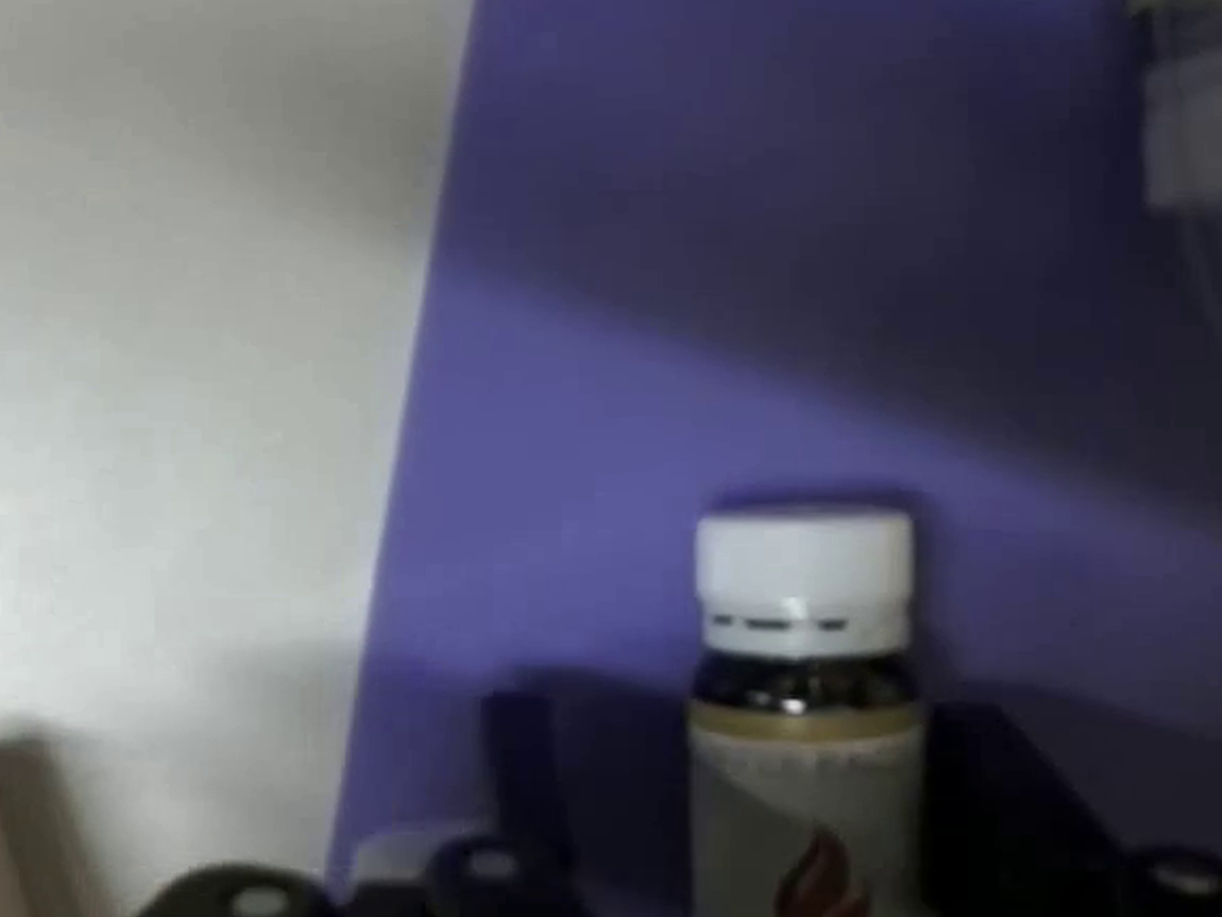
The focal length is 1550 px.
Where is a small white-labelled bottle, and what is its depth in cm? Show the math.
Pixel: (803, 723)
Opposite edges: (691, 824), (915, 824)
Apparent span = 915 - 691 = 224 px
True span ≈ 2.2 cm
Distance = focal length * true span / apparent span = 1550 * 2.2 / 224 = 15.2 cm
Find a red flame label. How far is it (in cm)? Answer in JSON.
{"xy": [822, 907], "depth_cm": 15.4}
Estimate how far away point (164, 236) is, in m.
0.168
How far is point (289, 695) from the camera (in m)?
0.176
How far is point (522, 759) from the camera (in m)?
0.149
